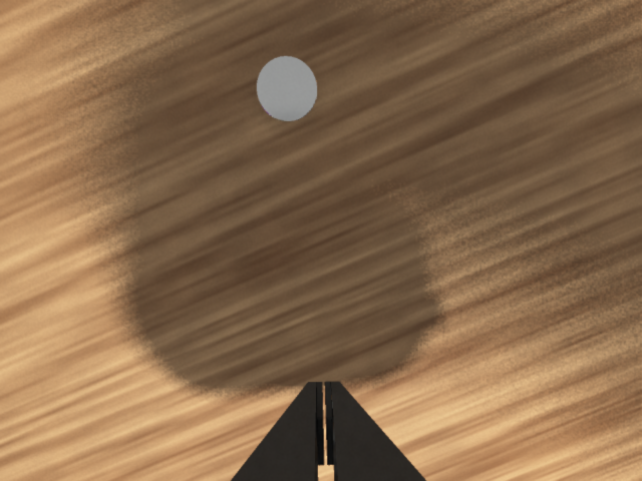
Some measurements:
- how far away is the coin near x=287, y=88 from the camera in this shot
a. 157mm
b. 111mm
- b
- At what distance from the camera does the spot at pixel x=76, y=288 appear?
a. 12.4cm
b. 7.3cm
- a
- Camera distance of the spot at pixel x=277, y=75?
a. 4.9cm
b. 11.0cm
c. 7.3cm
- b
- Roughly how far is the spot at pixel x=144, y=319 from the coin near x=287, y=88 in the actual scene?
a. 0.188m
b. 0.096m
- b
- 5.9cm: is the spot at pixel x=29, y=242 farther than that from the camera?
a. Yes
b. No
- a
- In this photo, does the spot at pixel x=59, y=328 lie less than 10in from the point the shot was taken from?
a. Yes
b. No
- a
